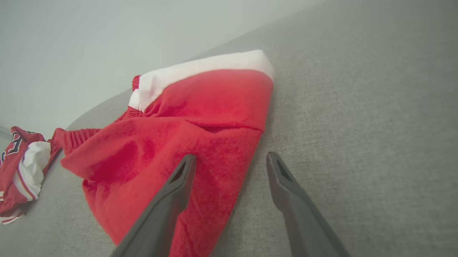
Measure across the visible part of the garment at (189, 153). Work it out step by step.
Actual size ≈ 15.5 cm
Edges: (98, 222), (271, 92)
Size in pixels = √((271 - 98)² + (222 - 92)²) = 216 px
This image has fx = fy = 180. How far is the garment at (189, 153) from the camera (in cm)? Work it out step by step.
Depth = focal length × actual size / size in pixels = 180 × 15.5 / 216 = 12.9 cm
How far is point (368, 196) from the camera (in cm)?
8.7
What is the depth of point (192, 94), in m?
0.12
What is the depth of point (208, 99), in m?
0.12
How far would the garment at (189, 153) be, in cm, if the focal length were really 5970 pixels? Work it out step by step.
Depth = focal length × actual size / size in pixels = 5970 × 15.5 / 216 = 428.4 cm
